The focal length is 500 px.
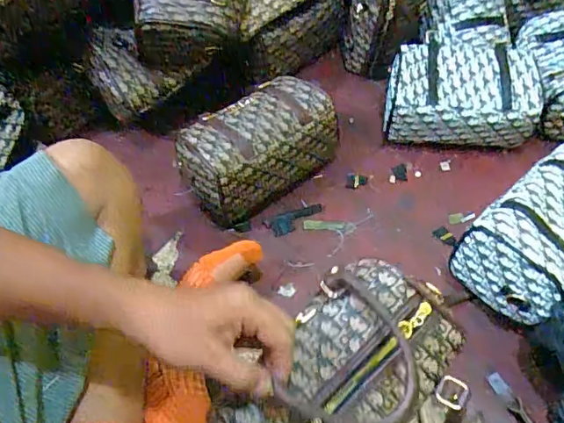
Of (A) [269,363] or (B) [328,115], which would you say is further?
(B) [328,115]

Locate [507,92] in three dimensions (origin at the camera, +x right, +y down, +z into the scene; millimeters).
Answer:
(342, -180, 761)

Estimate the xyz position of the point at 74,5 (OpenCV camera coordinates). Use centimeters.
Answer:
(-29.3, -29.0, 70.8)

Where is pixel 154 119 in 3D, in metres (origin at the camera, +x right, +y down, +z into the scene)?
(-0.218, -0.156, 0.855)

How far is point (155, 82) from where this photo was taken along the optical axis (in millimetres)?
830

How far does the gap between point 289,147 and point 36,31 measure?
402mm

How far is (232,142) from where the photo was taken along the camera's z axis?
0.722 meters

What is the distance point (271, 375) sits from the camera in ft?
1.258

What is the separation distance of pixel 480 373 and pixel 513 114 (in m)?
0.392

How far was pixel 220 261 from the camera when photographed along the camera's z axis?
2.073ft

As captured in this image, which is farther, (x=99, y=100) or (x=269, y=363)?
(x=99, y=100)

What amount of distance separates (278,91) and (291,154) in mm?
114

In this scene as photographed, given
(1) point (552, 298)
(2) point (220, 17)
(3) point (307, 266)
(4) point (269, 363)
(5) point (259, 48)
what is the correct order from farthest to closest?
(5) point (259, 48)
(2) point (220, 17)
(3) point (307, 266)
(1) point (552, 298)
(4) point (269, 363)

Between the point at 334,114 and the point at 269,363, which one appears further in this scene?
the point at 334,114

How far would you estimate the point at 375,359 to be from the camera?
42.2cm

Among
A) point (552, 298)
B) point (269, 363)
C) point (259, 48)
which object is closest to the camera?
point (269, 363)

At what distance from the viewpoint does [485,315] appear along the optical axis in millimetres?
661

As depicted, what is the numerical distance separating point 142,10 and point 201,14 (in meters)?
0.089

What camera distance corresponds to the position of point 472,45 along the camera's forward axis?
84.0 cm

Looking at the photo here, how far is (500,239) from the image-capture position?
579 millimetres

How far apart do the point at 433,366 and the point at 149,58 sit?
649 millimetres

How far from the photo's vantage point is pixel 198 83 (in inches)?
33.82

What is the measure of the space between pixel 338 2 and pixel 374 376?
0.750 meters
